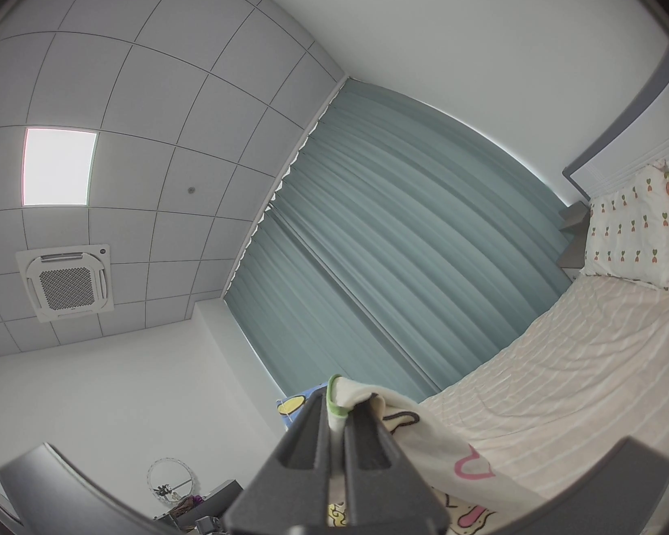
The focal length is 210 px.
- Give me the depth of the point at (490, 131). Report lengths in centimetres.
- That's 108.0 centimetres.
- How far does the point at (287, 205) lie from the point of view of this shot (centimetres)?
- Somewhere near 222.2 centimetres.
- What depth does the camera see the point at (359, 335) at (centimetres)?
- I'd say 184.9 centimetres.
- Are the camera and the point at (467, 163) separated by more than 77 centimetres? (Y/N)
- Y
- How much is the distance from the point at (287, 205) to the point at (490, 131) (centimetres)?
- It's about 196.1 centimetres.
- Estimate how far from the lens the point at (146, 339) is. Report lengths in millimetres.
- Its depth is about 2072 millimetres.
